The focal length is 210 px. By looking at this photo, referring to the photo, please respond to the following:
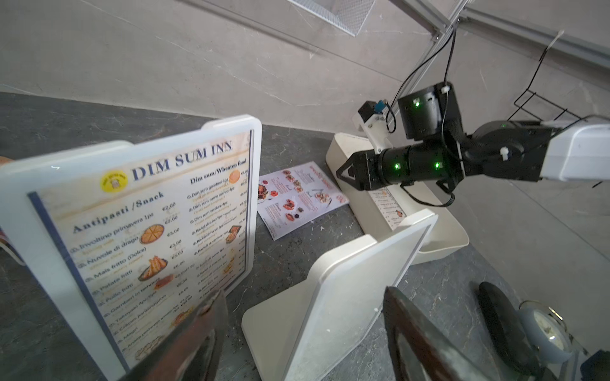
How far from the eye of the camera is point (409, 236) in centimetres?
19.4

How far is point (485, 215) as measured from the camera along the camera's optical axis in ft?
2.186

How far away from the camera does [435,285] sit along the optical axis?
45.9 cm

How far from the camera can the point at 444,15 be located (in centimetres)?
68.3

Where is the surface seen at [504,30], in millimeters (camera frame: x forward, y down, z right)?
(599, -401, 565)

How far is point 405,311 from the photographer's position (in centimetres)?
7.8

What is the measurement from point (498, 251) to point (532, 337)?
0.275 m

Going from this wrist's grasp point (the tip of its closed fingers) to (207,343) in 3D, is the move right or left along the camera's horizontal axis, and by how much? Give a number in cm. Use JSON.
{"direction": "left", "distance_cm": 3.6}

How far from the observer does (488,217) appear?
661mm

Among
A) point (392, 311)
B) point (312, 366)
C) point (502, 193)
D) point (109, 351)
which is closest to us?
point (392, 311)

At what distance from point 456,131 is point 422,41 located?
2.069 ft

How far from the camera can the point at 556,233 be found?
548mm

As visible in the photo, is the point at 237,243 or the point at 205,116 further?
the point at 205,116

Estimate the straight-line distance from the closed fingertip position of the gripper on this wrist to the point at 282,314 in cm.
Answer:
23.5

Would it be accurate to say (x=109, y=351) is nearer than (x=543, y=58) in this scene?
Yes

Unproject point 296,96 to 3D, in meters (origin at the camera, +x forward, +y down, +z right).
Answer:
(0.651, -0.243, -0.023)

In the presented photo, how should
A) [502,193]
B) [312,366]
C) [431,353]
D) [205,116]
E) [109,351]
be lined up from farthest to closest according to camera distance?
[502,193] → [205,116] → [312,366] → [109,351] → [431,353]

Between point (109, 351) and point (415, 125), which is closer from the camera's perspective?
point (109, 351)

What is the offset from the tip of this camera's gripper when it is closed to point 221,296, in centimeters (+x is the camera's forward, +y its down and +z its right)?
(-0.3, -0.5, -3.6)

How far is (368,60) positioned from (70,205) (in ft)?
2.482

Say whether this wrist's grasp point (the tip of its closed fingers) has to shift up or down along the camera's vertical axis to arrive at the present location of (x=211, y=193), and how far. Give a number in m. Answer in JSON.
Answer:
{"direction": "up", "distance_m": 0.041}

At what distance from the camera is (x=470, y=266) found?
22.15 inches

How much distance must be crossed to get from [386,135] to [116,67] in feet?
1.760

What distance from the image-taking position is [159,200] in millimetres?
152

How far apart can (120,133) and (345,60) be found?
0.589m

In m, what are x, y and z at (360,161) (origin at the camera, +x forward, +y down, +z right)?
(0.370, -0.034, 0.096)

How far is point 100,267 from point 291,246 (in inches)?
10.66
